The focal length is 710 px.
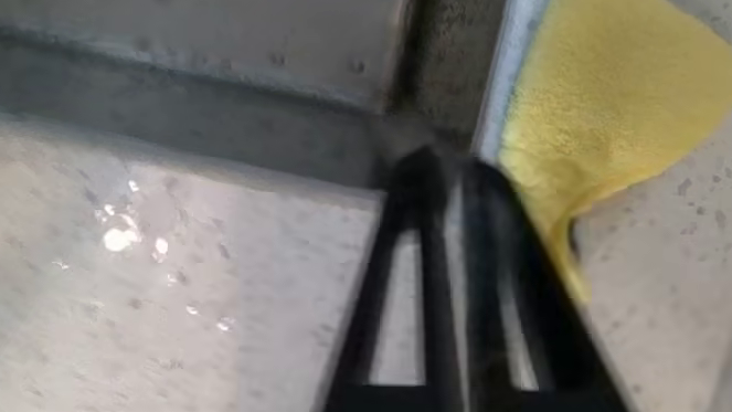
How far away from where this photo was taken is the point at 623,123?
0.798 ft

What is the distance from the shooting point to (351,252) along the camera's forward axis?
0.24 m

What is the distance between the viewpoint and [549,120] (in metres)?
0.24

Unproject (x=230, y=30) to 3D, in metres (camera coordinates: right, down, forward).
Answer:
(-0.082, -0.105, 0.423)

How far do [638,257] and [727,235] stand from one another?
1.35 inches

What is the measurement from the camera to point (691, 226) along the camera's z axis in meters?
0.26

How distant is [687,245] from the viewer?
0.26 m

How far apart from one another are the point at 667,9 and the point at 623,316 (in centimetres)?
10.9

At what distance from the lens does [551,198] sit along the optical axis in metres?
0.25

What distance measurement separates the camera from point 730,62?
243mm

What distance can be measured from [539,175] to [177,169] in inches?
4.86

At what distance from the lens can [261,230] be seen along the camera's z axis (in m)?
0.24

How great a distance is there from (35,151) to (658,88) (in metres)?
0.21

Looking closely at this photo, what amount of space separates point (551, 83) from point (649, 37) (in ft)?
0.12

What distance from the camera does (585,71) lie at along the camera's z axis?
24.2 cm

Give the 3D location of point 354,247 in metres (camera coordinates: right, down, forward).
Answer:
(-0.004, 0.014, 0.242)

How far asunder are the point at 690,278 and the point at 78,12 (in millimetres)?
359

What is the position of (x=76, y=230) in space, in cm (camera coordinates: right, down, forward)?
(-9.8, 0.8, 24.1)
